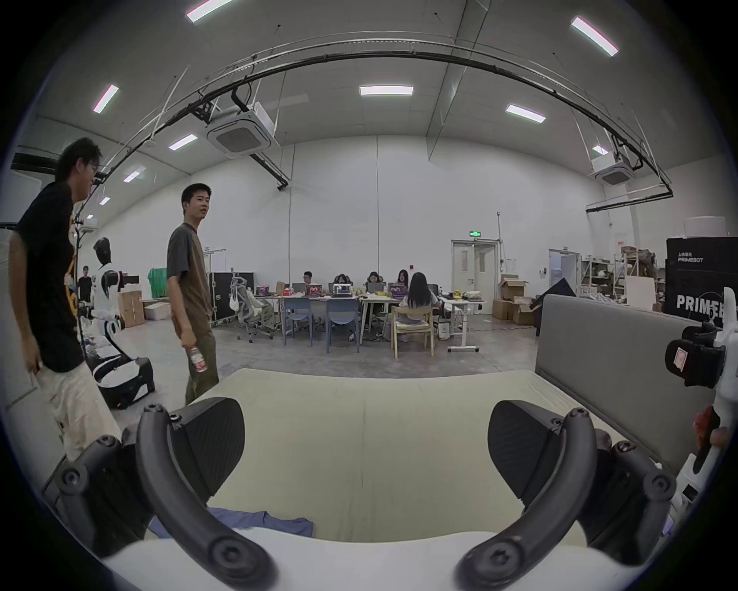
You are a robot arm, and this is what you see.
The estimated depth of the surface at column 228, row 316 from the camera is 4.84 m.
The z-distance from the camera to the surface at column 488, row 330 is 4.33 m.
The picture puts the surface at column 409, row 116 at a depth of 4.67 m.
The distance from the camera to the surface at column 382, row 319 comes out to 4.47 m.
